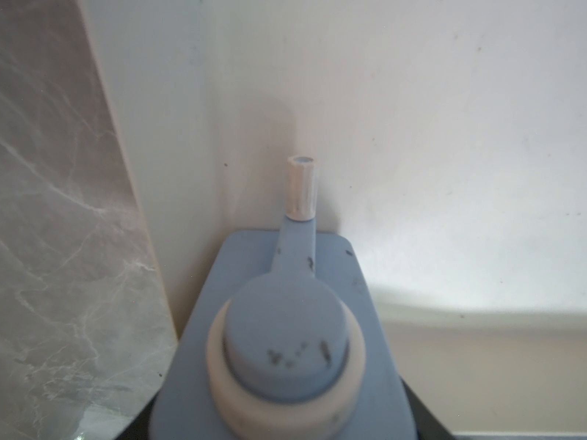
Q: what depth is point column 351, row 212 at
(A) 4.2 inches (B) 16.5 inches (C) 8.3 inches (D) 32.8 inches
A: A
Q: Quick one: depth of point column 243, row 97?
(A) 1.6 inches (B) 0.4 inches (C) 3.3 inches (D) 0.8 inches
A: C
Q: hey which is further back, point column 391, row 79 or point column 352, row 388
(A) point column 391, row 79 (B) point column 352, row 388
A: A
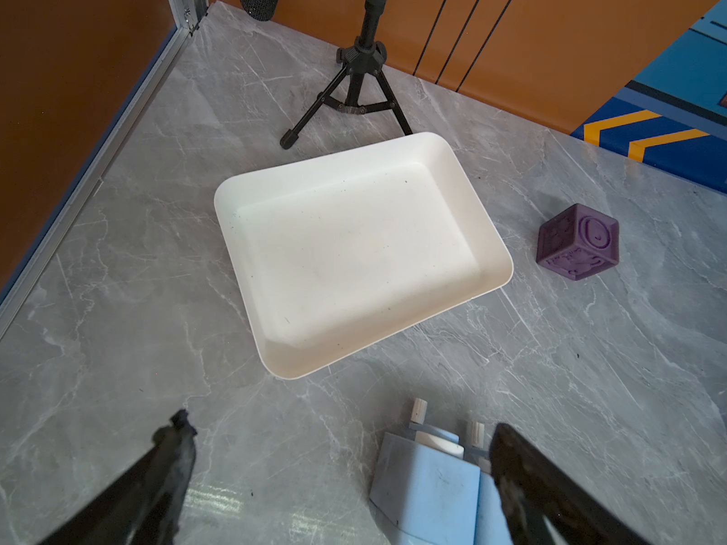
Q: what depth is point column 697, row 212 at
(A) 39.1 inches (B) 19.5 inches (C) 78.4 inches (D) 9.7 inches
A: B
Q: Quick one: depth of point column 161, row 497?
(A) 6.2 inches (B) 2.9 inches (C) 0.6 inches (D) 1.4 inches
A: B
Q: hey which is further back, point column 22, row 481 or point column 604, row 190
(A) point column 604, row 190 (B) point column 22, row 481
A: A
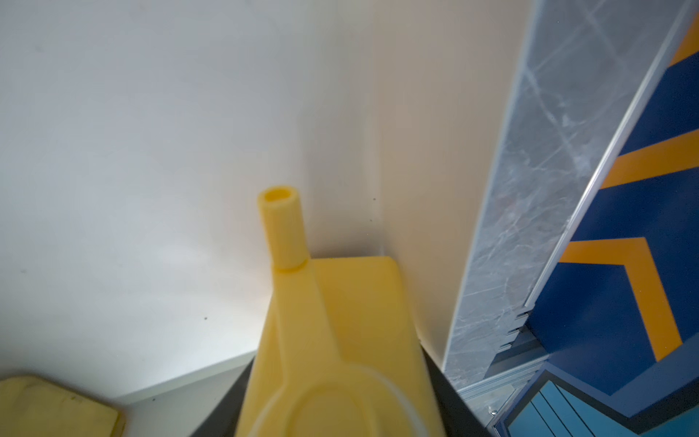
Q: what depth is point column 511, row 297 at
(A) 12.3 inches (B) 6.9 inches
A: B
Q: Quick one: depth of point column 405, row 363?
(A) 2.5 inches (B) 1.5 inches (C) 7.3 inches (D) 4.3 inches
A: A
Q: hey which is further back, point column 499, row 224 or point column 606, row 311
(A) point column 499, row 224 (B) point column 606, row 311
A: B
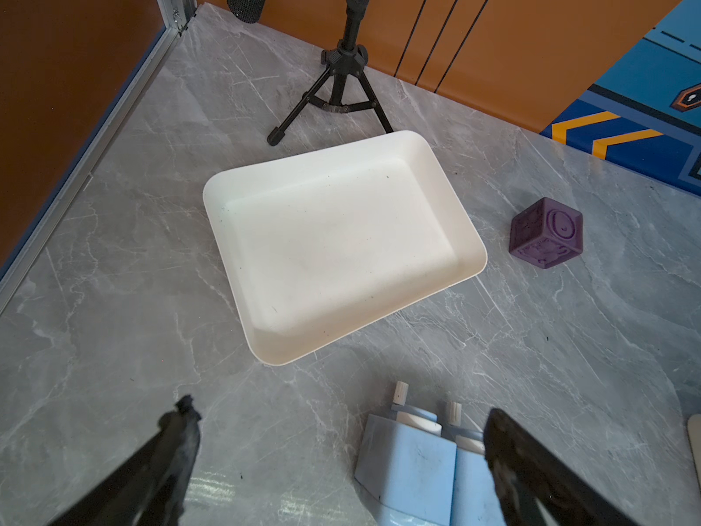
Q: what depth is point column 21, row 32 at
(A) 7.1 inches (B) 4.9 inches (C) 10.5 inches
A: C
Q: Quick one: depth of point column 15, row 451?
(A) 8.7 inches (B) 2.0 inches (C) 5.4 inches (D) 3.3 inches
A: A
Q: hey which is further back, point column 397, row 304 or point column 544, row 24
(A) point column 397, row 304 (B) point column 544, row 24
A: B
